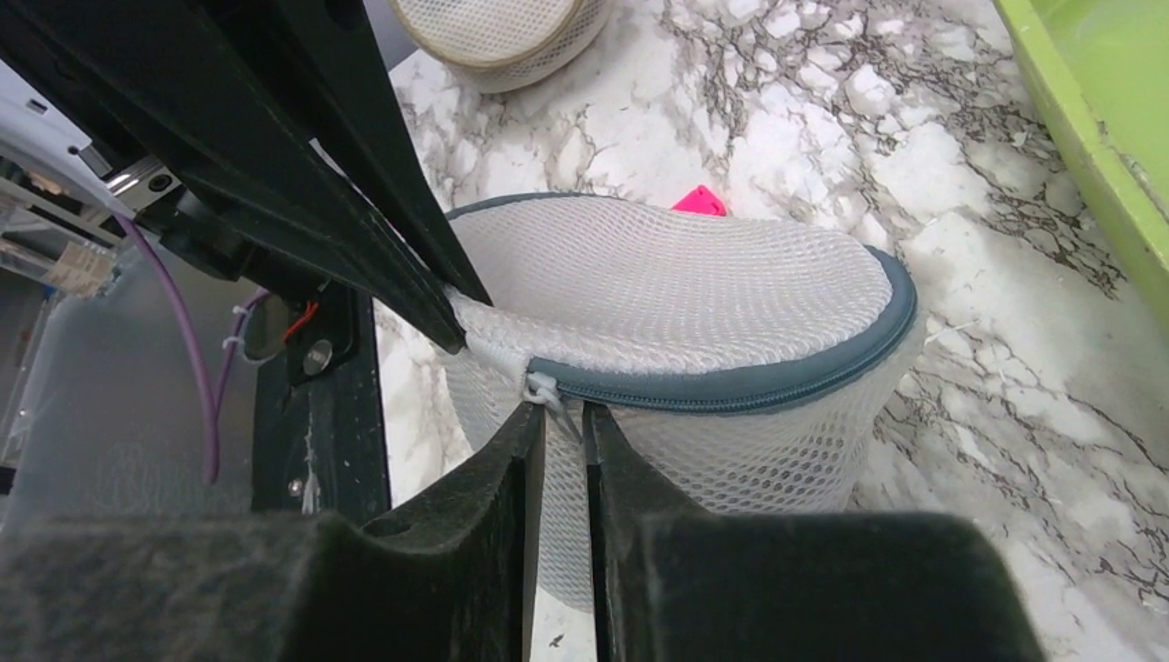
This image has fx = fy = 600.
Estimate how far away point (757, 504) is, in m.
0.166
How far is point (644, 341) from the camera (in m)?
0.144
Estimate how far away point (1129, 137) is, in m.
0.259
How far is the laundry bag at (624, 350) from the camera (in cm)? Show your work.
Real size ≈ 11.2 cm
Edges: (466, 331), (896, 383)
Size in pixels = √((896 − 466)² + (383 − 331)²) = 433 px
Distance = focal length × real size ÷ size in pixels = 600 × 11.2 ÷ 433 = 15.5 cm
